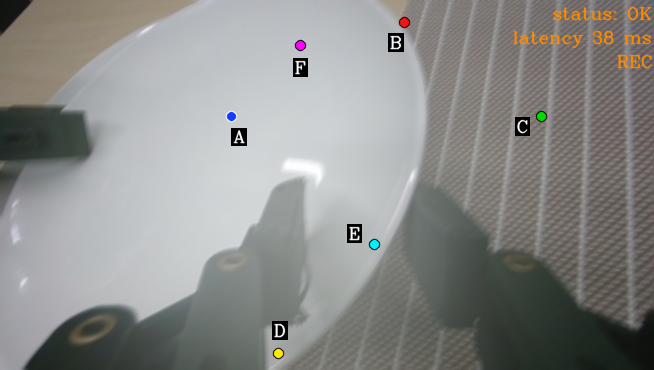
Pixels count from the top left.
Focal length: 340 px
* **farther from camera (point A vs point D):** point A
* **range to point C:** 139 mm
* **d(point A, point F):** 46 mm
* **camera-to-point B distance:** 191 mm
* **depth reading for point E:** 88 mm
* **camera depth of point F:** 156 mm
